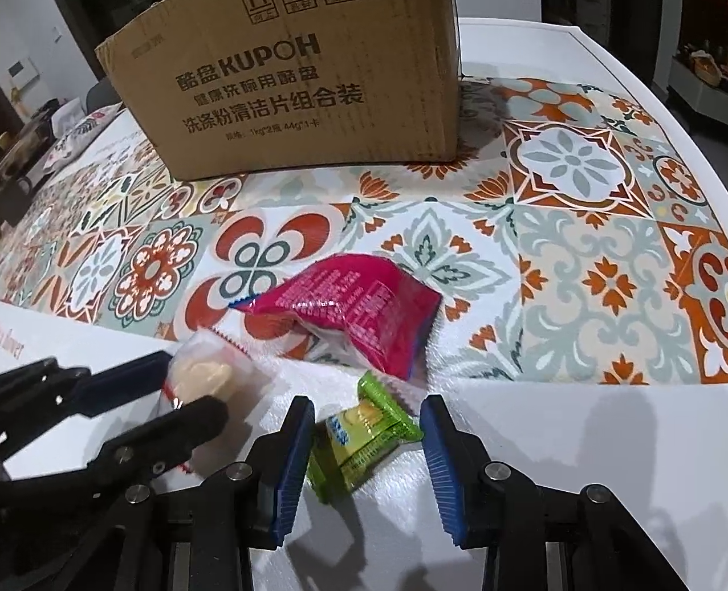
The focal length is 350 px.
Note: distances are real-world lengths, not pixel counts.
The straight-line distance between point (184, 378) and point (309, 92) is 16 cm.
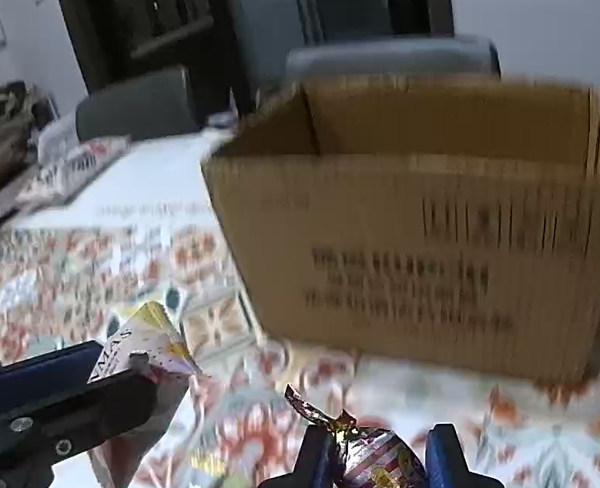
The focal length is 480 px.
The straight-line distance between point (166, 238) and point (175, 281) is 10 cm.
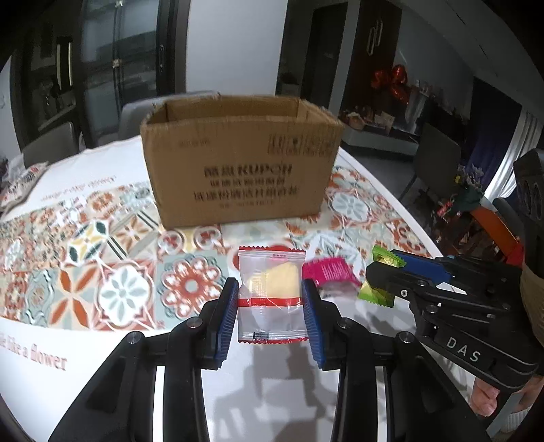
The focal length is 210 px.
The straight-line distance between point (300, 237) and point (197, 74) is 129 cm.
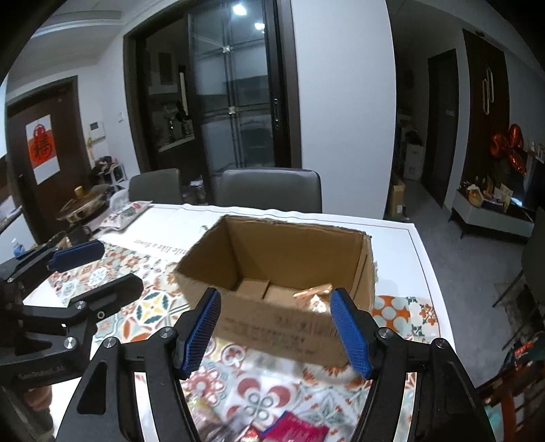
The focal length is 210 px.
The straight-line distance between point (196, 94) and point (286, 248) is 160 cm.
